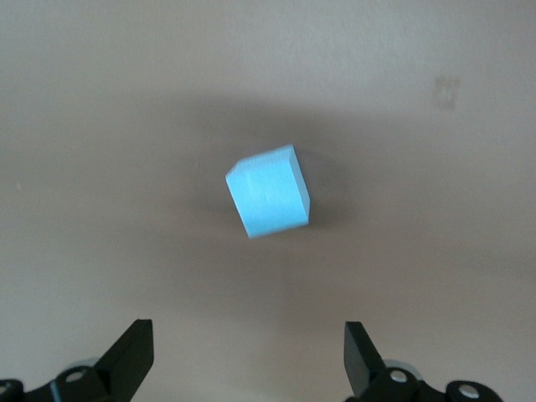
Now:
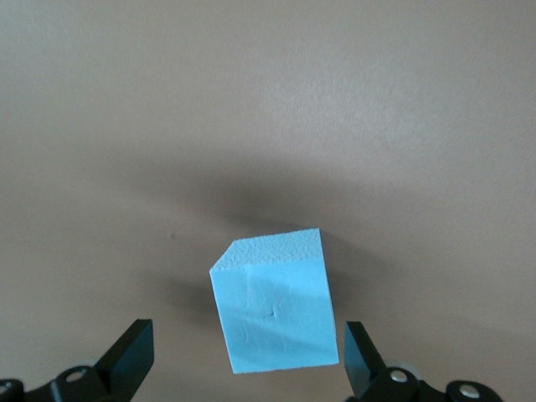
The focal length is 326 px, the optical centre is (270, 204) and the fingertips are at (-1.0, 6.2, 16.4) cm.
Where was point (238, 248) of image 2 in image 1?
[242, 163]
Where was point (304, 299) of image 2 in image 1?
[282, 186]
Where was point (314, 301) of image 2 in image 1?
[288, 187]
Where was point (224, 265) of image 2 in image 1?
[233, 172]
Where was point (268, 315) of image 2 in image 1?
[263, 199]
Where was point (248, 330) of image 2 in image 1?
[253, 210]
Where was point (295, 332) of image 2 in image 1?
[280, 207]
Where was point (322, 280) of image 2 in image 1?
[290, 172]
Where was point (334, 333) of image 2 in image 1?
[302, 204]
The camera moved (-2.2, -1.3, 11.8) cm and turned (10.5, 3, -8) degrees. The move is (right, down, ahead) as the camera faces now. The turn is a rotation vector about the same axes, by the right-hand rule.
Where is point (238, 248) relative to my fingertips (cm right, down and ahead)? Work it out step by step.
In image 1: (242, 163)
Lens distortion: small
Corrected for the turn = (242, 163) rotated by (-10.5, -3, 8) degrees = (227, 218)
Shift in y = 218 - 248 = -30 px
Pixels from centre = 218 - 204 = 14 px
Depth = (focal length * move down - pixels from centre * move ahead) / shift = (326 * (-1.3) - 14 * 11.8) / (-30) = (-423.8 - 165.2) / (-30) = -589 / (-30) = 19.6 cm
Right of the camera = (x - centre x) * depth / focal length = (238 - 270) * 19.6 / 326 = -1.9 cm
Down from the camera = (y - centre y) * depth / focal length = (248 - 204) * 19.6 / 326 = 2.6 cm
From the fingertips = (right, down, depth) - fingertips = (-1.9, 2.6, 19.6) - (-1.0, 6.2, 16.4) = (-0.9, -3.6, 3.2) cm
Between the fingers? no
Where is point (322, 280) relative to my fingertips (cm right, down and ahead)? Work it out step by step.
In image 1: (290, 172)
Lens distortion: small
Corrected for the turn = (290, 172) rotated by (-10.5, -3, 8) degrees = (273, 234)
Shift in x = 273 - 322 = -49 px
Pixels from centre = 273 - 270 = 3 px
Depth = (focal length * move right - pixels from centre * move ahead) / shift = (326 * (-2.2) - 3 * 11.8) / (-49) = (-717.2 - 35.4) / (-49) = -752.6 / (-49) = 15.4 cm
Right of the camera = (x - centre x) * depth / focal length = (322 - 270) * 15.4 / 326 = 2.5 cm
Down from the camera = (y - centre y) * depth / focal length = (280 - 204) * 15.4 / 326 = 3.6 cm
From the fingertips = (right, down, depth) - fingertips = (2.5, 3.6, 15.4) - (-1.0, 6.2, 16.4) = (3.5, -2.6, -1.0) cm
Between the fingers? no
